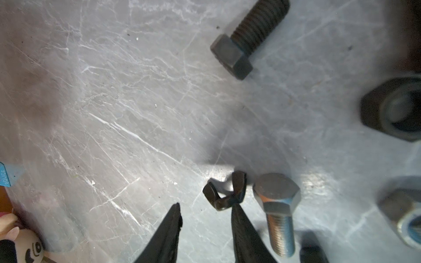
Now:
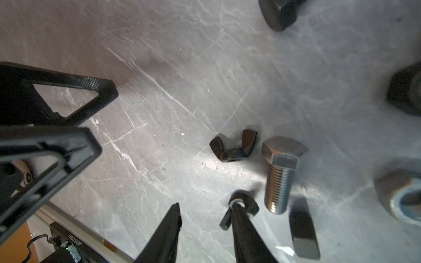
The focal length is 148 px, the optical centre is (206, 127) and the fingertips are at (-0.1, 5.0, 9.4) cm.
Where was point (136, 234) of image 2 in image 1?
out of view
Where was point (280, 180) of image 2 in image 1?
[279, 226]
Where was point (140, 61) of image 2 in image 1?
[121, 120]
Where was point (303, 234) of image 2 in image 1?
out of view
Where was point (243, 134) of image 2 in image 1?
[233, 178]
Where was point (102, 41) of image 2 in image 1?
[83, 108]
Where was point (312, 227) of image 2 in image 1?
[326, 261]
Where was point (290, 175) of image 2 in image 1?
[288, 220]
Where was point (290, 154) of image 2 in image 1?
[281, 200]
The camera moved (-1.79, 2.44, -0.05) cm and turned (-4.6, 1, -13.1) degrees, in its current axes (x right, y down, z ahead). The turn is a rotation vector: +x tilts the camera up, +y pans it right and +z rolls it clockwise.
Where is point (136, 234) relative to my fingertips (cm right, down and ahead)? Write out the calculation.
Same point in image 1: out of view, so can't triangulate
Depth by eye ≈ 21.4 cm
Right of the camera ≈ -10.1 cm
Down from the camera ≈ 14.6 cm
Offset = (right, down, depth) - fingertips = (-10.1, 14.6, 21.4) - (-0.1, 5.0, 9.4) = (-10.0, 9.6, 12.0) cm
Would the fingertips close on that exact spot? no
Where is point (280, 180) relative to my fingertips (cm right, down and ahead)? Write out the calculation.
Same point in image 1: (279, 226)
Lens distortion: small
With the camera's turn undone = (279, 226) rotated by (4.6, -1, 13.1) degrees = (251, 222)
Shift in y = 222 - 180 = 42 px
Pixels from centre = 222 - 127 = 95 px
Depth = (focal length · move down - pixels from centre · move ahead) / shift = (148 · 2.44 - 95 · (-0.05)) / 42 = (361.12 - (-4.75)) / 42 = 365.87 / 42 = 8.7 cm
Right of the camera ≈ 4.4 cm
Down from the camera ≈ 2.9 cm
Offset = (right, down, depth) - fingertips = (4.4, 2.9, 8.7) - (-0.1, 5.0, 9.4) = (4.5, -2.1, -0.7) cm
Would the fingertips close on that exact spot? no
